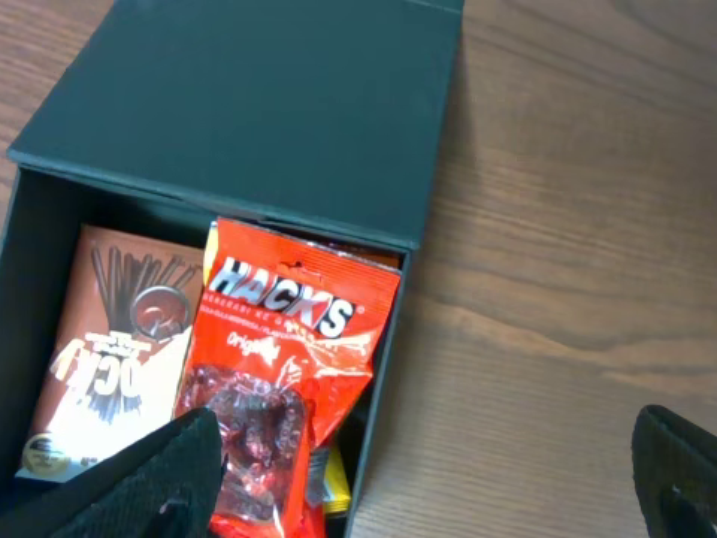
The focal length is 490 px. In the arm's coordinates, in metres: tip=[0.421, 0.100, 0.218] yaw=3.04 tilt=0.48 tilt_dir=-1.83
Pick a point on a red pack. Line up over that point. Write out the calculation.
Red pack: pixel (296, 299)
Going straight down, the gripper lands at: (395, 347)
Gap right in the image ≈ -0.051 m
Gap up in the image ≈ 0.025 m
Image right, in the arm's axes = (cos(yaw), sin(yaw)) = (cos(3.04), sin(3.04)) = (-0.995, 0.101)
Image up, in the arm's axes = (-sin(yaw), cos(yaw)) = (-0.101, -0.995)
Move = gap right · image right + gap up · image up = -0.051 · (-0.995, 0.101) + 0.025 · (-0.101, -0.995) = (0.048, -0.030) m
Goal = tip + move = (0.421, 0.100) + (0.048, -0.030) = (0.469, 0.070) m
Length of the move = √(0.048² + (-0.030)²) = 0.057 m
Already lined up (within 0.02 m)? 0.057 ≥ 0.02, so no
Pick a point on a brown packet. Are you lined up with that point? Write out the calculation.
Brown packet: pixel (106, 398)
Going straight down, the gripper lands at: (395, 347)
Gap right in the image ≈ -0.166 m
Gap up in the image ≈ -0.033 m
Image right, in the arm's axes = (cos(yaw), sin(yaw)) = (cos(3.04), sin(3.04)) = (-0.995, 0.101)
Image up, in the arm's axes = (-sin(yaw), cos(yaw)) = (-0.101, -0.995)
Move = gap right · image right + gap up · image up = -0.166 · (-0.995, 0.101) + (-0.033) · (-0.101, -0.995) = (0.169, 0.016) m
Goal = tip + move = (0.421, 0.100) + (0.169, 0.016) = (0.590, 0.116) m
Length of the move = √(0.169² + 0.016²) = 0.170 m
Lined up (within 0.02 m)? 0.170 ≥ 0.02, so no
